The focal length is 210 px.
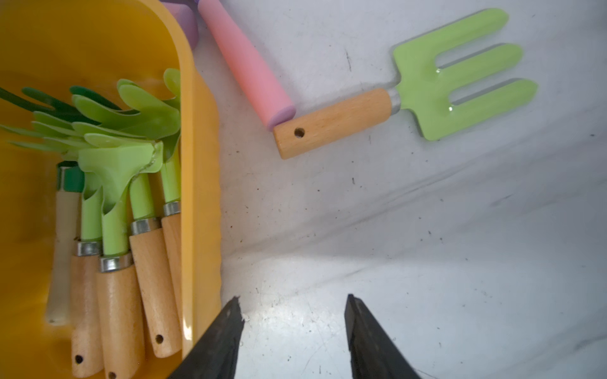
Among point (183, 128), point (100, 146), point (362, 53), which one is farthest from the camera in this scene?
point (362, 53)

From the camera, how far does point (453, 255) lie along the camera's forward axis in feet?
0.508

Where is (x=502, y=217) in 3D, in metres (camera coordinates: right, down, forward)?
(0.150, 0.019, 0.154)

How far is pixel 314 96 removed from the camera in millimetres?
163

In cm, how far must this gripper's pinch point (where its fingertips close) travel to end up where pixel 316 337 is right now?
8.2

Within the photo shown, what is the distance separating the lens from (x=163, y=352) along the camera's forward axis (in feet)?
0.469

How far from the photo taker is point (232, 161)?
0.536ft

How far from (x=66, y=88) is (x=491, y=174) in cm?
31.4

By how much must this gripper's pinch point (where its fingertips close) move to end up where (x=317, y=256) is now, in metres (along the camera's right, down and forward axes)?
(0.015, -0.004, 0.064)

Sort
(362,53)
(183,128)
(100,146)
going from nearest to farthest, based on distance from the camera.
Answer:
(183,128) < (100,146) < (362,53)

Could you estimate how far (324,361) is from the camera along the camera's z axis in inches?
6.17

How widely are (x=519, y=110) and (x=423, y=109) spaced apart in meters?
0.073

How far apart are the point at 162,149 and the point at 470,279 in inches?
9.24

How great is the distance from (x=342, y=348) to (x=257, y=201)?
119mm

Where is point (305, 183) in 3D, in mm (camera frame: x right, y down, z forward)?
(7, -4, 161)

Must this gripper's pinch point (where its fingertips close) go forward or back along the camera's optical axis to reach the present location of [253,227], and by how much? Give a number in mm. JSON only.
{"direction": "forward", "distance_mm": 66}

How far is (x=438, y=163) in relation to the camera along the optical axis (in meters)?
0.157

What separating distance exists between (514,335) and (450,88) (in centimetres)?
17.1

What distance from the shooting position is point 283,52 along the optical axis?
0.542 feet

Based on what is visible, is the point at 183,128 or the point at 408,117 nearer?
the point at 183,128

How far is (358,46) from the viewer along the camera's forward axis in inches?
6.41

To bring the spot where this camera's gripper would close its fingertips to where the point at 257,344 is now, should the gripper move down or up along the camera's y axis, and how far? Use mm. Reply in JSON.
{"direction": "down", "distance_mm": 57}

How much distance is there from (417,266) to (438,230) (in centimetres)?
2.9

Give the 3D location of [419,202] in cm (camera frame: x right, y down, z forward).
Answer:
(9.1, 0.9, 15.7)

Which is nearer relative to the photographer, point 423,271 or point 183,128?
point 183,128

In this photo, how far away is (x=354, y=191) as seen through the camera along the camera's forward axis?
0.159 meters
